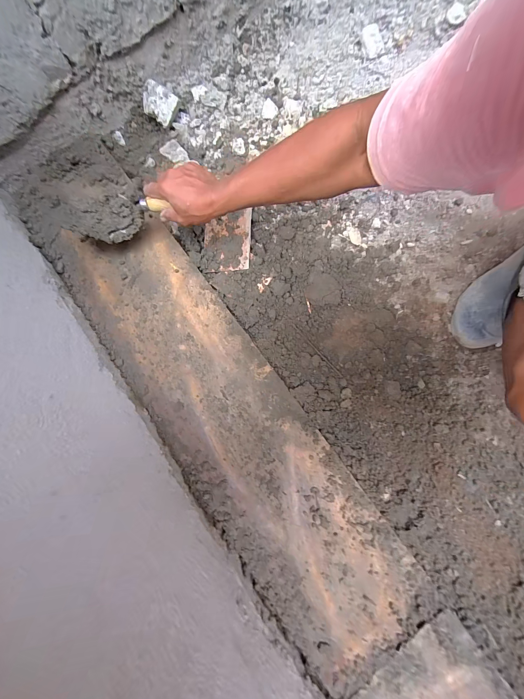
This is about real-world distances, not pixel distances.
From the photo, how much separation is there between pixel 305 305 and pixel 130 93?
2.382 ft

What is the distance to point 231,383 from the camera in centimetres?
52.2

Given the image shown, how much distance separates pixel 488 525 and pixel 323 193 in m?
0.664

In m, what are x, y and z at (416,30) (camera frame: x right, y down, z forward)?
(0.397, -0.819, 0.659)

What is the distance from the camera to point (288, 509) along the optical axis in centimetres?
47.3

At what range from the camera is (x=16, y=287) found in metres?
0.414

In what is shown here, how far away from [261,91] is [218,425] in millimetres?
851

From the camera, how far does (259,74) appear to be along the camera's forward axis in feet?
2.292

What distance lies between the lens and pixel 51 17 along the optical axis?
19.96 inches

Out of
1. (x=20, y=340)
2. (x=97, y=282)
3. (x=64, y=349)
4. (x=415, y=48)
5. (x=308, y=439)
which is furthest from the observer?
(x=415, y=48)

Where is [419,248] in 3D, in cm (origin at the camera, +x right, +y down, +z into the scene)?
(34.5, -22.0, 56.2)

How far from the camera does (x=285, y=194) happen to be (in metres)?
0.392

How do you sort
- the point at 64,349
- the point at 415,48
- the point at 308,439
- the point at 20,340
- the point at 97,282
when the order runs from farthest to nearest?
1. the point at 415,48
2. the point at 97,282
3. the point at 308,439
4. the point at 64,349
5. the point at 20,340

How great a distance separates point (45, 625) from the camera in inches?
7.25

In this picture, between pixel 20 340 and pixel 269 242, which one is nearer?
pixel 20 340

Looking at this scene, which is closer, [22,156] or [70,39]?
[70,39]

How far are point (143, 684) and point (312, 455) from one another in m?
0.353

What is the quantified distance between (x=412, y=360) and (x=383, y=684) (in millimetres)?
551

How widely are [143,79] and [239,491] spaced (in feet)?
3.338

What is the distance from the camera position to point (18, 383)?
0.296 m

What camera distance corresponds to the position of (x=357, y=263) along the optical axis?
22.23 inches

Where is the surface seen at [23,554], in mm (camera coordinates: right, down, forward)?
(-185, 158, 199)

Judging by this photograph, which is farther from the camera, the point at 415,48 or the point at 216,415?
the point at 415,48
